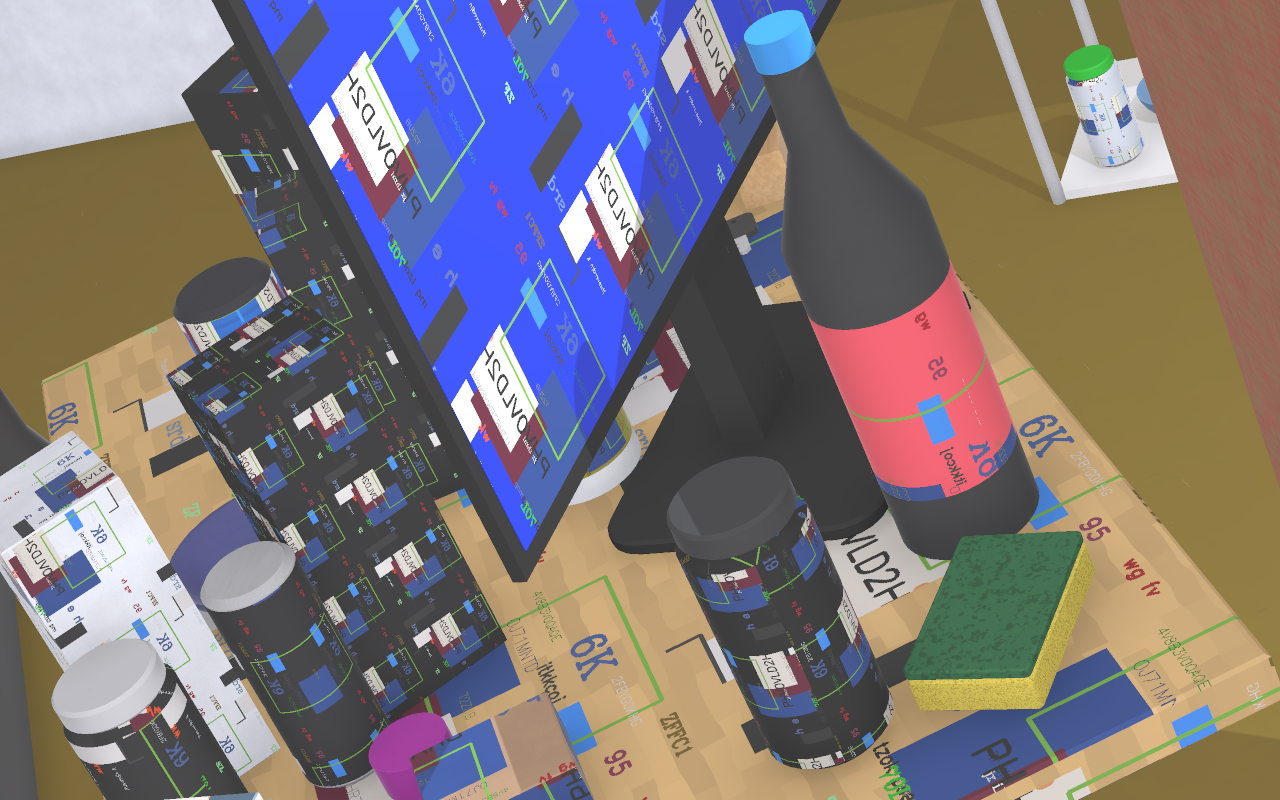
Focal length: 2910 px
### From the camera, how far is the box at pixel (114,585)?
1.51 m.

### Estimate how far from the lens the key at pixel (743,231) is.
1.85 m.

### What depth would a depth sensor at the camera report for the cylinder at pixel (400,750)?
1.51 m.

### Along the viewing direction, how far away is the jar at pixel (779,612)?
1.35 m.

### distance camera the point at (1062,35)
3.84 m.

